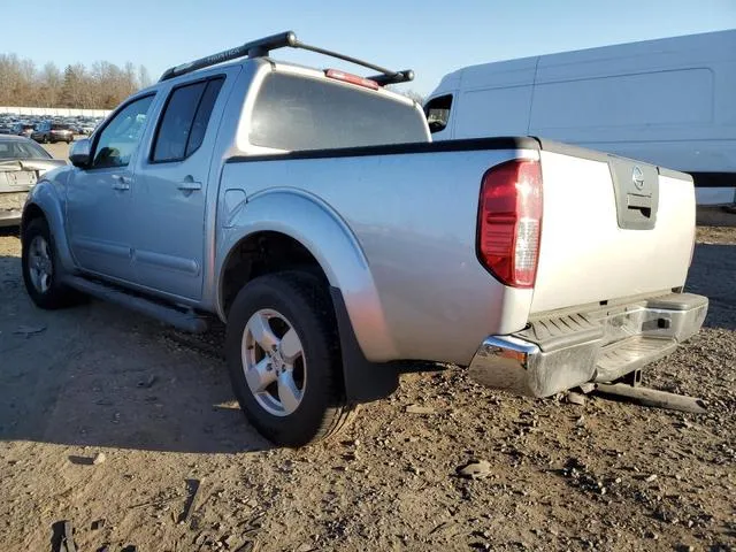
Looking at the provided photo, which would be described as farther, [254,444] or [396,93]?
[396,93]

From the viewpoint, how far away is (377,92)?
4414 mm

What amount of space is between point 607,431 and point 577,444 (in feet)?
0.87

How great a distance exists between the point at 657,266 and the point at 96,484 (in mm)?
2927

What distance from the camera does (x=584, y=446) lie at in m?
3.03

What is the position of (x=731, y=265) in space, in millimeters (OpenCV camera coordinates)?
(5055, -152, 8125)

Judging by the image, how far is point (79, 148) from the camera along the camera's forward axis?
482cm

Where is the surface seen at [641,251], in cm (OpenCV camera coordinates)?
(132, -12, 283)

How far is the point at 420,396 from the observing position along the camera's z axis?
367 centimetres

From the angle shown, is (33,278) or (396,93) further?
(33,278)

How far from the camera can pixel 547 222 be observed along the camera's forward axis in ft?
7.34

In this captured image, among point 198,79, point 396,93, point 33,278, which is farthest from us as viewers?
point 33,278

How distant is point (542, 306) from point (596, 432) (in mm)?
1257

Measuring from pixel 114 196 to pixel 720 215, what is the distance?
30.3ft

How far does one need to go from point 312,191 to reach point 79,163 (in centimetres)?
296

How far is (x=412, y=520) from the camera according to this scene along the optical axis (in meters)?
2.39

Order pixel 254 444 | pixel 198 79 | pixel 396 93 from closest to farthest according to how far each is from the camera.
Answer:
1. pixel 254 444
2. pixel 198 79
3. pixel 396 93

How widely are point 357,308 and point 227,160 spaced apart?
4.55 ft

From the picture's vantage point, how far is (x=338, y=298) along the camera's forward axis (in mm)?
2639

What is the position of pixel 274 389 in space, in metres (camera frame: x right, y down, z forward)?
(-0.51, 0.61, 3.16)

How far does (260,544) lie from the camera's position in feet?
7.39

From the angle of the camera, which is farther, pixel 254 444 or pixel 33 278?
pixel 33 278

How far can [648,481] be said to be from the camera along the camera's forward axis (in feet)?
8.77
